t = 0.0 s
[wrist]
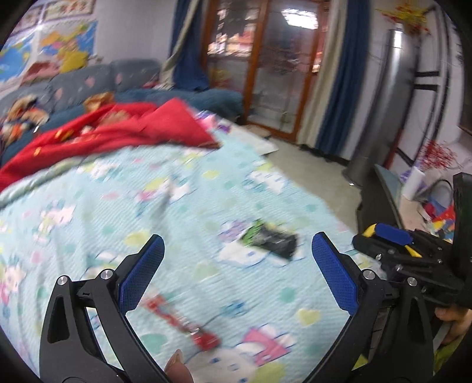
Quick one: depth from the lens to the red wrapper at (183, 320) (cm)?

Somewhere near 14.2 centimeters.

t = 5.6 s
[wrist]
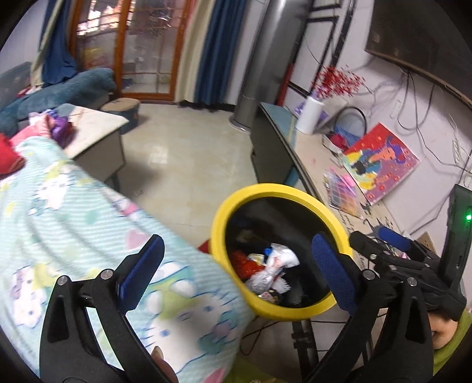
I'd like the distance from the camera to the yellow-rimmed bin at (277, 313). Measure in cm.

I'd estimate 19.2 centimeters.

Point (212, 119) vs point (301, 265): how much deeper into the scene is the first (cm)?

By about 132.9 centimeters.

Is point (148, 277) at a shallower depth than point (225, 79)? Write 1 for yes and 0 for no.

1

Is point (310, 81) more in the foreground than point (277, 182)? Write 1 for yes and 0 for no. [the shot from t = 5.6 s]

0

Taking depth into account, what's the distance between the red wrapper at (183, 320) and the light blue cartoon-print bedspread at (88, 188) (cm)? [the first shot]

Just about 29.7 centimeters.

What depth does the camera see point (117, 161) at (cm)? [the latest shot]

The camera is 73.9 centimeters from point (117, 161).

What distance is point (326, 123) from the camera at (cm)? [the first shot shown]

I'd say 171.1 centimeters.

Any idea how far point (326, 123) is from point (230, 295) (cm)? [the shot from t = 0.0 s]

I'd say 200.3 centimeters.

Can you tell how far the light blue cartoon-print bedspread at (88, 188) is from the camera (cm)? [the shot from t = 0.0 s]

About 26.8 centimeters.

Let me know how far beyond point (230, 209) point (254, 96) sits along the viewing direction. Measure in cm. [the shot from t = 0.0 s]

By about 203.1 centimeters.

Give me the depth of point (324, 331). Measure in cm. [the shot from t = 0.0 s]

I'd say 13.8 centimeters.

